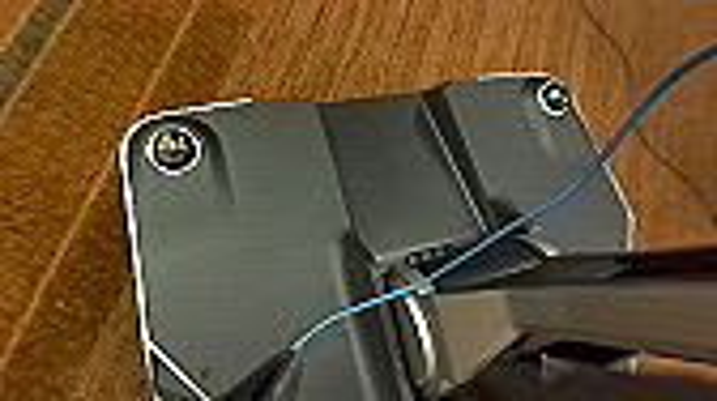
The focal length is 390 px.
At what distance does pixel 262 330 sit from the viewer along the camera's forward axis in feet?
1.271

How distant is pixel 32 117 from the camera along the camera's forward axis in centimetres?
55.7

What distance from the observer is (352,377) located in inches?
15.16

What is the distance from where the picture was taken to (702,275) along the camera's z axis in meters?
0.179

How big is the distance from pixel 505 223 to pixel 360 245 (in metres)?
0.199

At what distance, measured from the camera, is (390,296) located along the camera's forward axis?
35.2 centimetres

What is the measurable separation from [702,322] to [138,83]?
2.401 feet

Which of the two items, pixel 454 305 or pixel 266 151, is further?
pixel 266 151

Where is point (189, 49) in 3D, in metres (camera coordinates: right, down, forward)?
(-0.304, -0.274, 0.698)

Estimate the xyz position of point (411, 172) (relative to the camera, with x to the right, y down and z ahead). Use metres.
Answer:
(0.072, -0.038, 0.523)

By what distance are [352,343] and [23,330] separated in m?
0.433

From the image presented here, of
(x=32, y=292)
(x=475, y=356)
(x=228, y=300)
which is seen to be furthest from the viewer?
(x=32, y=292)

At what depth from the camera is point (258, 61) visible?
0.747 metres

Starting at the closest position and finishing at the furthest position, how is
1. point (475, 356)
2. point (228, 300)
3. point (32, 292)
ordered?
point (475, 356)
point (228, 300)
point (32, 292)

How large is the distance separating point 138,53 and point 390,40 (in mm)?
482

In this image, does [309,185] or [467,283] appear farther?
[309,185]

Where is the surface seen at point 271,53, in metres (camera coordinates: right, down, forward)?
(-0.169, -0.287, 0.752)

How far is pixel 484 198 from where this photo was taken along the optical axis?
0.510m

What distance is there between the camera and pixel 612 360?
0.880 ft

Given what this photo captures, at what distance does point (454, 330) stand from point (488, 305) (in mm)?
46

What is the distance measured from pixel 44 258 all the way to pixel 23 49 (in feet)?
1.151

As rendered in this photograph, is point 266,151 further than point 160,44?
No

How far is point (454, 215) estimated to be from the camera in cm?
51.2
